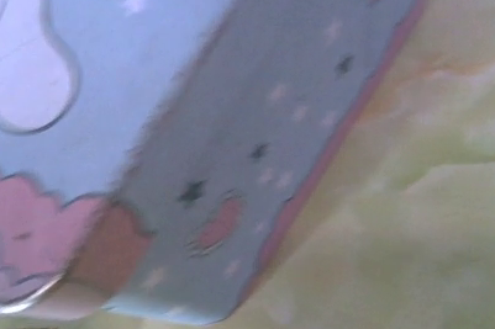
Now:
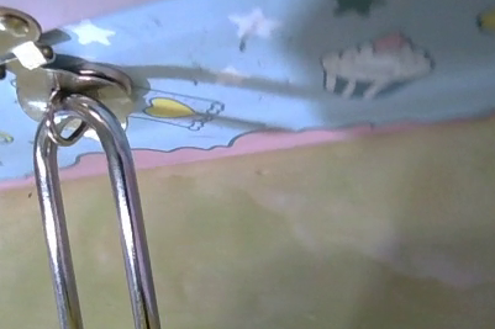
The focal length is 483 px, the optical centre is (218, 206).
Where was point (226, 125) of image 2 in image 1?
moved
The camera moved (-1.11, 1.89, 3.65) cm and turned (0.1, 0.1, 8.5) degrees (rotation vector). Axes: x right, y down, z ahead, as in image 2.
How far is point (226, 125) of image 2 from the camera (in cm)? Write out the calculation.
In image 1: it moved, so can't triangulate
Estimated depth: about 10.2 cm
